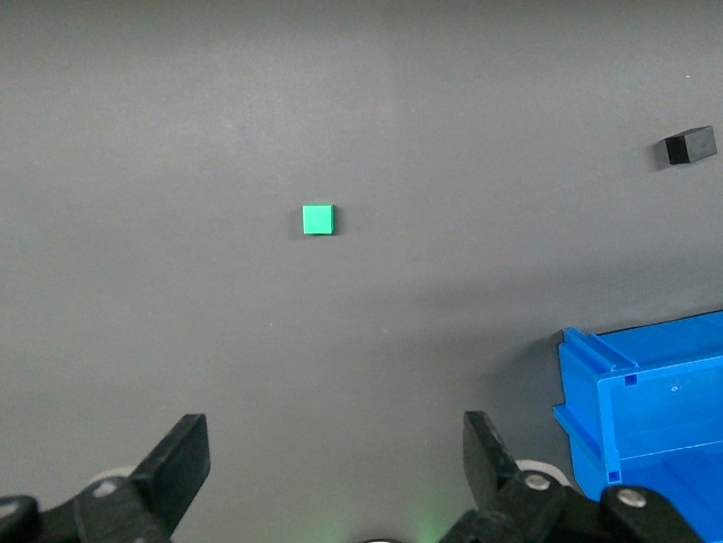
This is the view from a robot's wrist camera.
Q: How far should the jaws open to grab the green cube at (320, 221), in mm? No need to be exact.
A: 42
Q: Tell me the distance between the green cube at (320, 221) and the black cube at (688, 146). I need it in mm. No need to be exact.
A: 471
